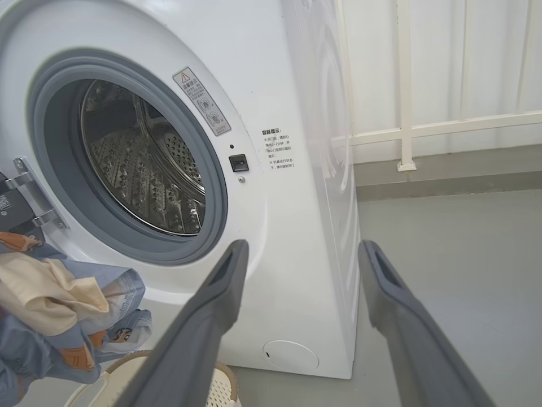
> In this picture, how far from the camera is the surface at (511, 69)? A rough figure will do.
I'd say 82 cm.
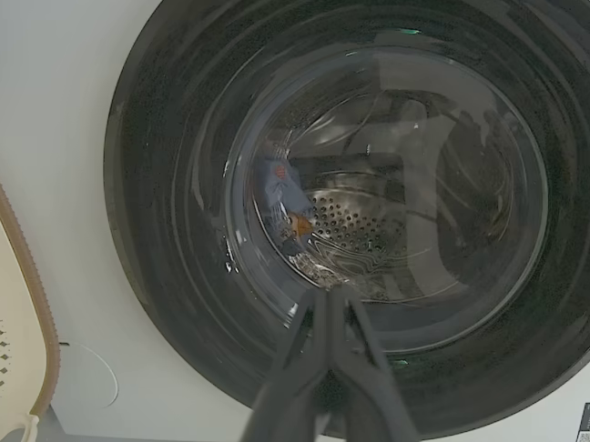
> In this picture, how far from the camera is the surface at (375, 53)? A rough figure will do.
I'd say 34 cm.
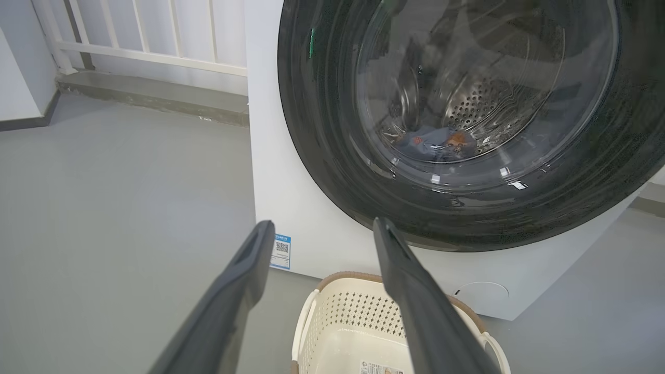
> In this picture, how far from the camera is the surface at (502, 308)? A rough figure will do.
I'd say 50 cm.
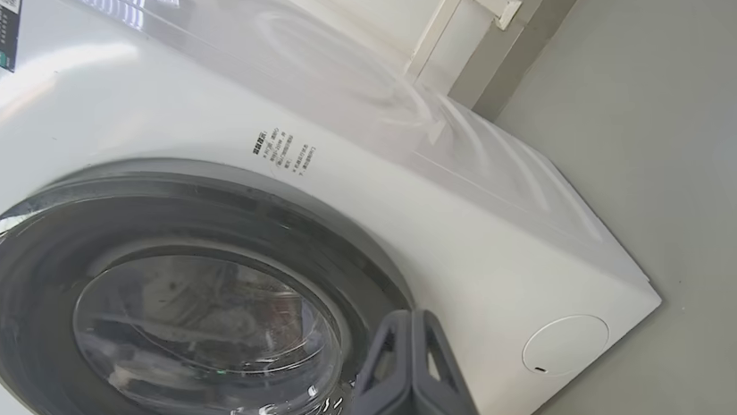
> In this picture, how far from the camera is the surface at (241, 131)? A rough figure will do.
I'd say 36 cm.
